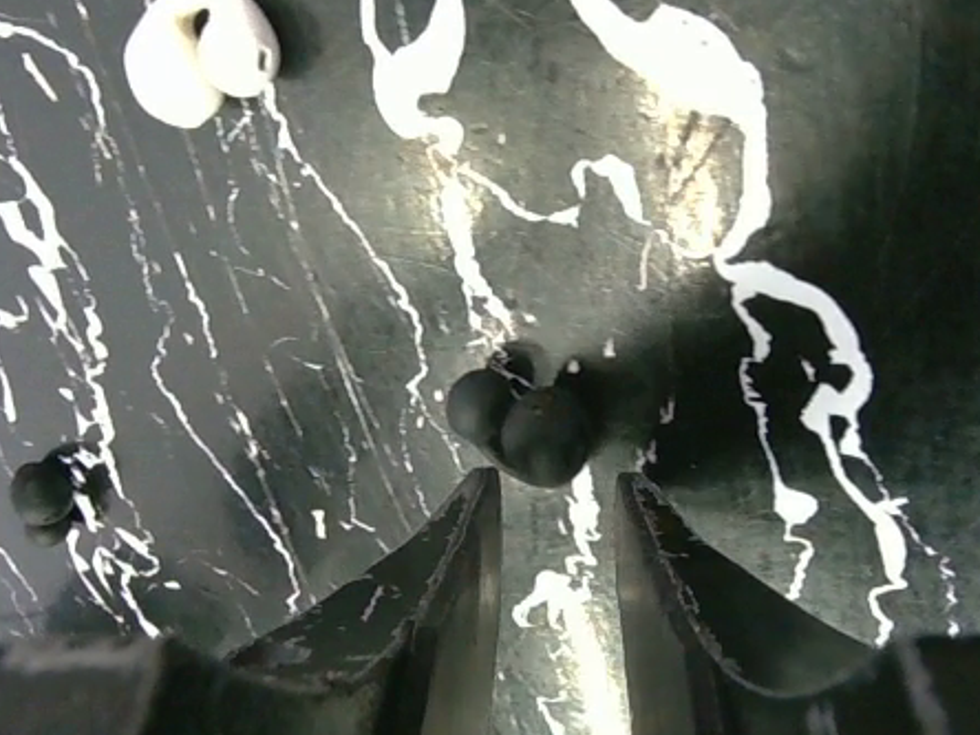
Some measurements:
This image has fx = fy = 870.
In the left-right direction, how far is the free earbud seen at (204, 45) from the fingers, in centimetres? left 5.9 centimeters
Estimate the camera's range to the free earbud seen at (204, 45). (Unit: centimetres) 14.5 centimeters
